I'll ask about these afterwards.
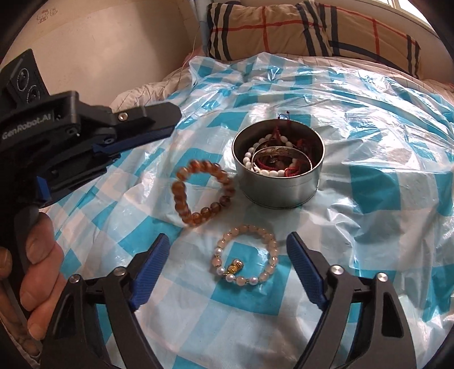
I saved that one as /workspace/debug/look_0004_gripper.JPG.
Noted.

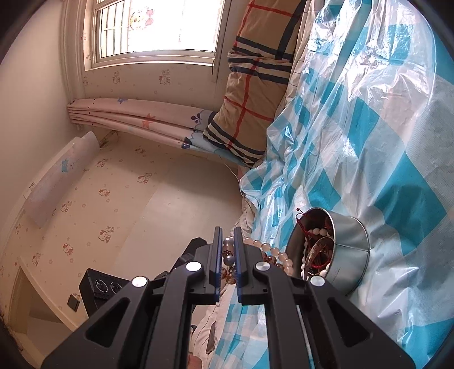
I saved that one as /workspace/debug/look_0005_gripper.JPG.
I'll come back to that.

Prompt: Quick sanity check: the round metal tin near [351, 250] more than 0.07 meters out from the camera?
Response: yep

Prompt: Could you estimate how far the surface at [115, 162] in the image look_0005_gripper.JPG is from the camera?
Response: 1.293 meters

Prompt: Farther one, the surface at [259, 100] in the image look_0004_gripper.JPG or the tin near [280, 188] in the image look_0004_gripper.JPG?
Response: the surface at [259, 100] in the image look_0004_gripper.JPG

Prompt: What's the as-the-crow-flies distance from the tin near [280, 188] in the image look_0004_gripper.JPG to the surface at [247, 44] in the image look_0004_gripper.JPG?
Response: 0.858 meters

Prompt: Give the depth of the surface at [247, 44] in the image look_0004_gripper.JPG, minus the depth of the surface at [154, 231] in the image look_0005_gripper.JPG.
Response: -0.364 meters

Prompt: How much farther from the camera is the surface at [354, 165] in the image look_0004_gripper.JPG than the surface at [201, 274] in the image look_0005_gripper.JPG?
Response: 0.078 meters

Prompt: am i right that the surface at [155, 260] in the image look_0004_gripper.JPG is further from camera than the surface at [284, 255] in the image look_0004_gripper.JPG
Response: nope

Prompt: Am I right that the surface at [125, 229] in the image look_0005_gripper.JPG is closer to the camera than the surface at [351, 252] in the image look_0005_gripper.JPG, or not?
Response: nope

